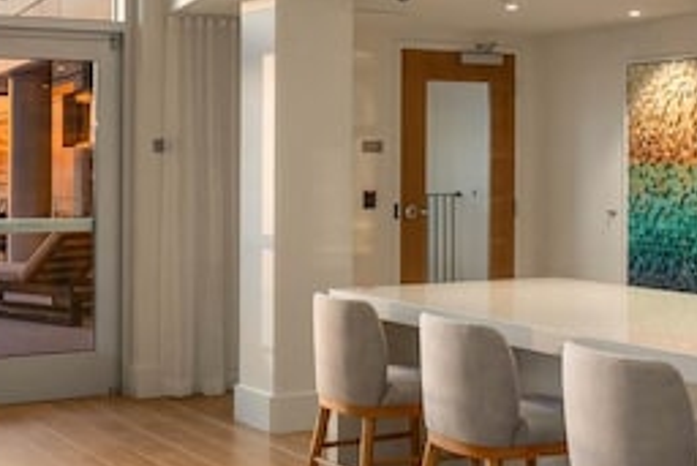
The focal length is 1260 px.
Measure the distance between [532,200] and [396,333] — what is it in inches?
155

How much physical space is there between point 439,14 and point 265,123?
5.02ft

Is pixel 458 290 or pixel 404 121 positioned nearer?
pixel 458 290

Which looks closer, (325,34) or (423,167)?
(325,34)

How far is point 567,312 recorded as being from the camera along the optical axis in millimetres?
4357

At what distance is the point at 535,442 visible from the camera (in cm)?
402

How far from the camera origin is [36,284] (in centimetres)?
765

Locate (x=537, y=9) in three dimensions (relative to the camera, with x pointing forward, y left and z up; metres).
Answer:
(7.32, -1.12, 1.32)

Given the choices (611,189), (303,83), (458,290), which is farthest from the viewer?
(611,189)

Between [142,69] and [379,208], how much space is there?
1.81 m

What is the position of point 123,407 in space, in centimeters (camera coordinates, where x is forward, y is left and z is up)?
(742, 130, -101)

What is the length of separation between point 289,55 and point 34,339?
2.47 m

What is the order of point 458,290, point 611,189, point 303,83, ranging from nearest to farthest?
1. point 458,290
2. point 303,83
3. point 611,189

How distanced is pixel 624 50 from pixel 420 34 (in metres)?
1.37

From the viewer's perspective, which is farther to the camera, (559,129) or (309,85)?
(559,129)

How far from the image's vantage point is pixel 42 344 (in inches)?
302

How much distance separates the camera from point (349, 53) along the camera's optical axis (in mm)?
6738

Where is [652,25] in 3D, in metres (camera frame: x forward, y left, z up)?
(7.94, -1.95, 1.33)

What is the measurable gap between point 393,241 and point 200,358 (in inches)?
61.1

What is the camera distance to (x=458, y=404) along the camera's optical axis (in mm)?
4033

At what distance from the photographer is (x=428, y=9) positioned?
734 cm

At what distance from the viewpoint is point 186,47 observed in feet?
25.4

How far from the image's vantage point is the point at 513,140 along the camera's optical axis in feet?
29.4
